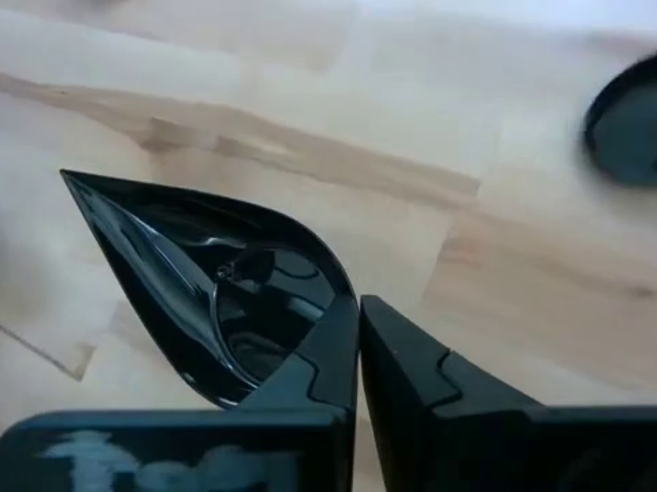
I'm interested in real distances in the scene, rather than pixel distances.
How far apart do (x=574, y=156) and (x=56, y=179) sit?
0.827ft

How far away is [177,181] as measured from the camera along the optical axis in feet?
0.706

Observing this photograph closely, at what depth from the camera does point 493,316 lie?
15.7 cm

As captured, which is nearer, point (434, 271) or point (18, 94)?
point (434, 271)

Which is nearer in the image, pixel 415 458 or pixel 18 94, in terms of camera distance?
pixel 415 458

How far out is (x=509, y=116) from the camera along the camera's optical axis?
0.576 feet

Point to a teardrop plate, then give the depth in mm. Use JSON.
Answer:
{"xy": [225, 308], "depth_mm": 117}

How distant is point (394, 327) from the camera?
0.085 m

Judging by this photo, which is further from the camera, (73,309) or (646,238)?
(73,309)

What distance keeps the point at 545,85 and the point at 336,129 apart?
8.6 centimetres

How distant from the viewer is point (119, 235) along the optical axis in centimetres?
11.8

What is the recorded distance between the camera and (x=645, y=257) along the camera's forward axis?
0.148 m

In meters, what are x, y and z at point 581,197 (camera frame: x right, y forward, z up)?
(0.091, 0.159, 0.018)

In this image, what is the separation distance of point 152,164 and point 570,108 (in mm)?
189

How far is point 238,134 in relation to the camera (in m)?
0.212

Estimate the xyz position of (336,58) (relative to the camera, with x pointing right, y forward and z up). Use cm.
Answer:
(0.3, 20.8, 8.9)

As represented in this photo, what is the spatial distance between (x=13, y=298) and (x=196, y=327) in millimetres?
169

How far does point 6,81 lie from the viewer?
0.916ft
